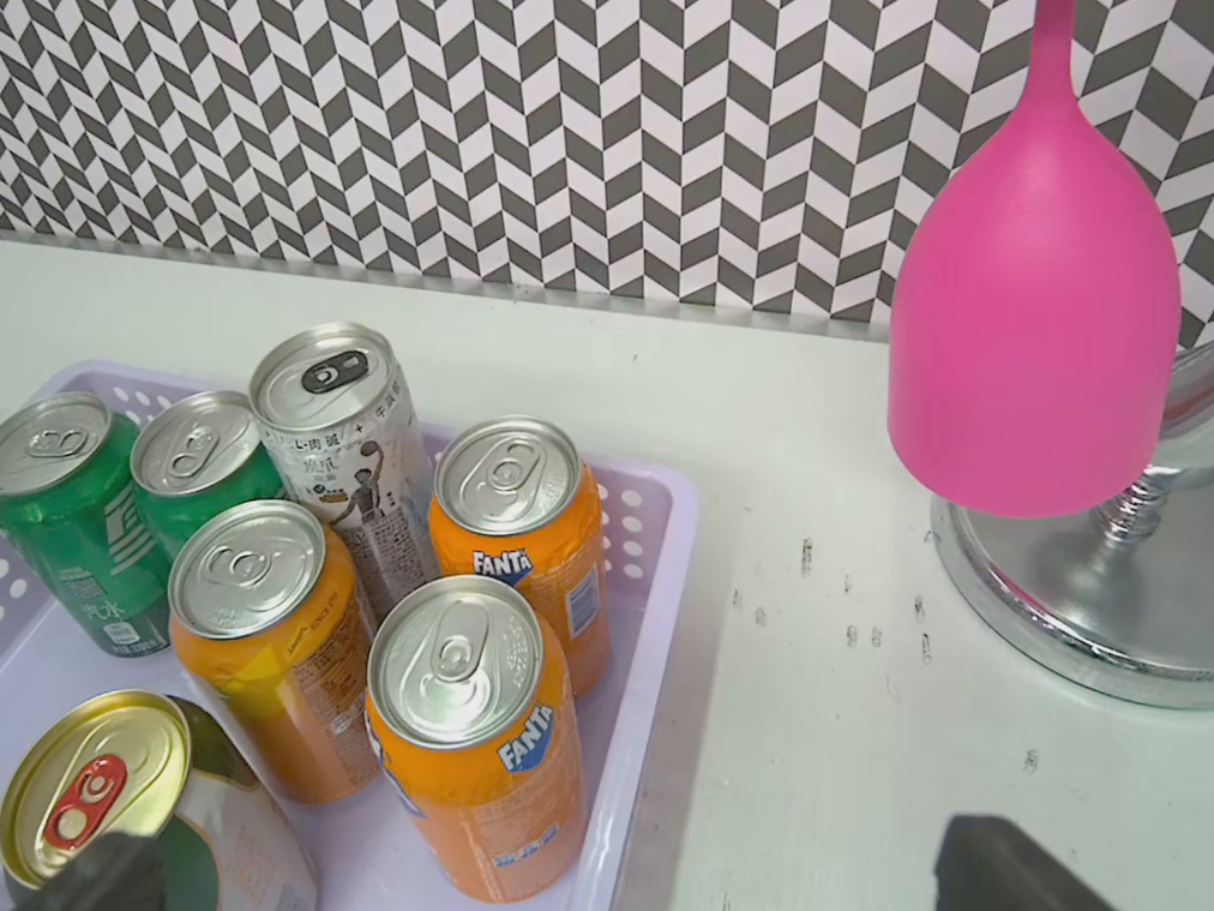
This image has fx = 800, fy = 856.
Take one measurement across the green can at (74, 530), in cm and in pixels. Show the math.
Physical size ≈ 11.7 cm
Edge pixels: (43, 400), (104, 649)
Size in the image = √((104 − 43)² + (649 − 400)²) = 256 px
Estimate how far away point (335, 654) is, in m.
0.28
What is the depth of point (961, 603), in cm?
36.9
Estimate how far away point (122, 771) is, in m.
0.23
